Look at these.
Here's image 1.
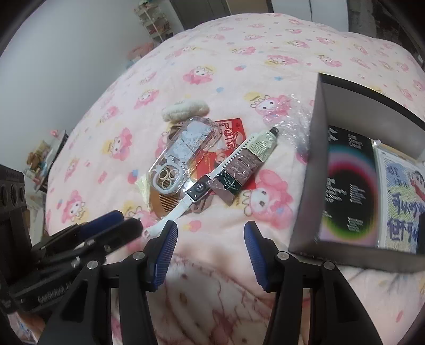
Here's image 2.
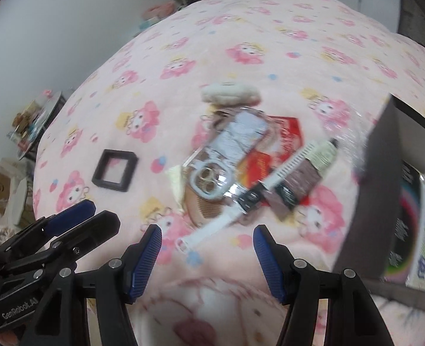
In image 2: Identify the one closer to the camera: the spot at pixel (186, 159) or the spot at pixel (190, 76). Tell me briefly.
Should be the spot at pixel (186, 159).
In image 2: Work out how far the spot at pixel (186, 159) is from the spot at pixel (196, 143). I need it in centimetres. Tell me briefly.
approx 2.9 cm
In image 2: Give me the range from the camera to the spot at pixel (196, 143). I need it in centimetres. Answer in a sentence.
The camera is 28.6 cm from the spot at pixel (196, 143).
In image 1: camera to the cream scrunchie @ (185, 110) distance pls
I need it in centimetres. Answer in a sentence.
It's 29.9 cm away.
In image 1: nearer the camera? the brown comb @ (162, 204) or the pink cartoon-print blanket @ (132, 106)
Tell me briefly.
Going with the brown comb.
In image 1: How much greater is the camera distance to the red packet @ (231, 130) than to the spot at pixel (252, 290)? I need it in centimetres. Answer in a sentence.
I'd say 12.9 cm.
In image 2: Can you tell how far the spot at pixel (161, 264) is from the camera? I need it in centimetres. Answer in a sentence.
The spot at pixel (161, 264) sits about 20.8 cm away.
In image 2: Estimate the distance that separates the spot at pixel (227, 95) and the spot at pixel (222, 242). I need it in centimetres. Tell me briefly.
Approximately 22.0 cm.
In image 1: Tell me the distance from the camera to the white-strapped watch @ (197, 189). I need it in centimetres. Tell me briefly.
Approximately 24.2 cm.
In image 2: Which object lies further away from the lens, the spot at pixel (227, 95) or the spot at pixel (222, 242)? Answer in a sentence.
The spot at pixel (227, 95) lies farther out.
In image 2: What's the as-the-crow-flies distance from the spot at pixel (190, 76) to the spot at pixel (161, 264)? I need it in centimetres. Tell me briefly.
35.5 cm or so.
